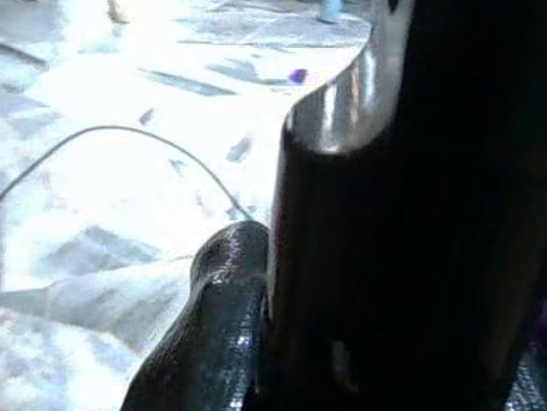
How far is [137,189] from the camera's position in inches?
52.50

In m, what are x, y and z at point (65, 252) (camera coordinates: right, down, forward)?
(-0.415, 0.095, 1.151)

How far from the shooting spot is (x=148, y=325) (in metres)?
1.05

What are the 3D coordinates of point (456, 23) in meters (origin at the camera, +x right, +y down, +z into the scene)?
(0.015, -0.015, 0.048)

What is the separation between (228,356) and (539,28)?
4.3cm

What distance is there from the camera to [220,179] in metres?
1.41

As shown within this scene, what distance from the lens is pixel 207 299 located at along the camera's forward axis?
6.7cm

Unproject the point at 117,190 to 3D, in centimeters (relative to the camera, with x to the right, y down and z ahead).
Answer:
(-35.7, -3.3, 132.1)

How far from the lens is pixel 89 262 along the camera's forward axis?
45.01 inches

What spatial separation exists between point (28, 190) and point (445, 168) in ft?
4.38

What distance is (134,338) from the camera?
102.9cm

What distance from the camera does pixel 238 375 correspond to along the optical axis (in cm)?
6.0

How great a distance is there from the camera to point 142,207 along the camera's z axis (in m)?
1.29

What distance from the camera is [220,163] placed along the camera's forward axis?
4.800 feet

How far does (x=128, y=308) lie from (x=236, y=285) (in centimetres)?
106.0
